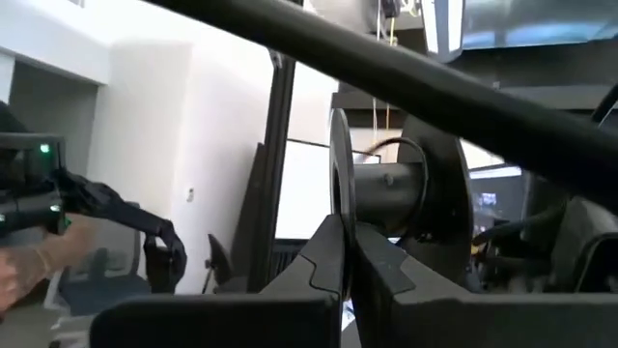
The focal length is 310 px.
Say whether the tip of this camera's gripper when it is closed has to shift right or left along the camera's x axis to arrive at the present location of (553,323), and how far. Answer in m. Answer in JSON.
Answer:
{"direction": "right", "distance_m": 0.016}

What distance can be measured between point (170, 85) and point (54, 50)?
966 mm

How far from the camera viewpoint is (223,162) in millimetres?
2950

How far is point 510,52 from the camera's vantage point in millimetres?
2877

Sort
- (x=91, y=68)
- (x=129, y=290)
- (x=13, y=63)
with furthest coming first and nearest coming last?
(x=91, y=68) → (x=13, y=63) → (x=129, y=290)

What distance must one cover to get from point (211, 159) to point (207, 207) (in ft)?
1.426

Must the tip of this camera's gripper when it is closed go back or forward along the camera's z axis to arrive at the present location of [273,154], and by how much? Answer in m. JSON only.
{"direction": "forward", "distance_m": 0.487}

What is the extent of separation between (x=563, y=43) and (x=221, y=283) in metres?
3.308

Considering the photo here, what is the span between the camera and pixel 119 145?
9.319ft

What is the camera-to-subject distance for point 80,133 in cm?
295.3

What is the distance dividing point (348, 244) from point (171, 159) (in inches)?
109.90

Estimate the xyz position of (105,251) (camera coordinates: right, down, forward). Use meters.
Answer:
(-1.524, 0.559, 2.251)

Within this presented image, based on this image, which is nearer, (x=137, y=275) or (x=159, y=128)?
(x=137, y=275)

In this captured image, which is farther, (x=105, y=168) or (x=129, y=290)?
(x=105, y=168)

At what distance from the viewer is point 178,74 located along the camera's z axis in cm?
266.7

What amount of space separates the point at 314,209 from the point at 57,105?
254.4 centimetres

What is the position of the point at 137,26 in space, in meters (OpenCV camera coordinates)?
(-1.674, -1.402, 2.916)

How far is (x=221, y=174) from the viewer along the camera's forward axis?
2947 mm

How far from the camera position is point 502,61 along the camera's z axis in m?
2.898

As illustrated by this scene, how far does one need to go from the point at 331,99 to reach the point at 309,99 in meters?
0.304

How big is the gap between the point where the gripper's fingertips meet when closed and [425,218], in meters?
0.041

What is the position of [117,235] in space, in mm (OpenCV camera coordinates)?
(-1472, 449, 2306)

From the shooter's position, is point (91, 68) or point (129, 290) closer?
point (129, 290)

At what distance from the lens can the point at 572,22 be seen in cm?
248.3

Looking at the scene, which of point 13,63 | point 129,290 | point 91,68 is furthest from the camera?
point 91,68

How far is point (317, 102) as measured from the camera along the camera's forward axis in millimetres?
3416

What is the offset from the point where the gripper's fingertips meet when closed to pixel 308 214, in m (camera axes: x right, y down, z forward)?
(-0.066, 0.337, 2.745)
